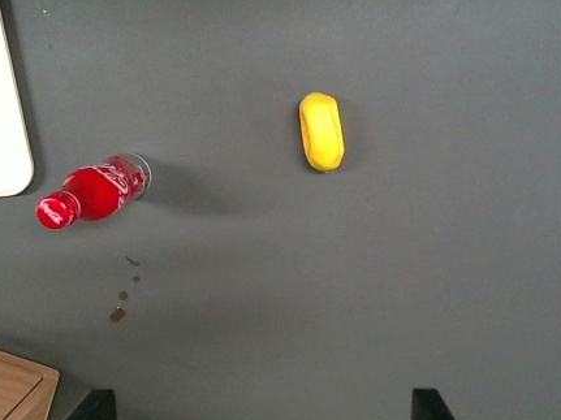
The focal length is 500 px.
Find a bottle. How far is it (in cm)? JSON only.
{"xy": [96, 190], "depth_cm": 44.3}
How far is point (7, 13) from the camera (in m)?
0.528
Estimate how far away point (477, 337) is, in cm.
62.4
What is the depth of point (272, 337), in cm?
62.3
